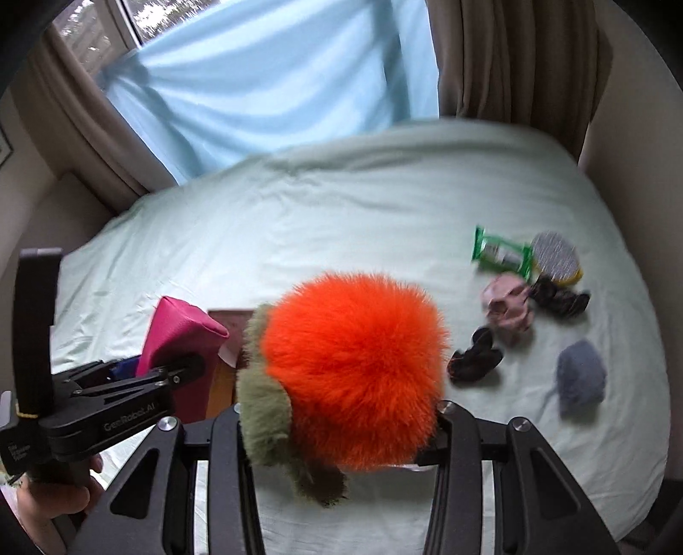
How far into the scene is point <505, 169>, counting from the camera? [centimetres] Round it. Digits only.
47
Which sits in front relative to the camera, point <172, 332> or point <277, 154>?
point <172, 332>
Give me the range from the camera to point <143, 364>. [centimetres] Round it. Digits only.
16
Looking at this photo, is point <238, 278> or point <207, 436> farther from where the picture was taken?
point <238, 278>
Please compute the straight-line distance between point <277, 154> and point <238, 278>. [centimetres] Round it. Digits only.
40
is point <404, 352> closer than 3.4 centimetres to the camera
no
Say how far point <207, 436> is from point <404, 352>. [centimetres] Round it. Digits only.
7
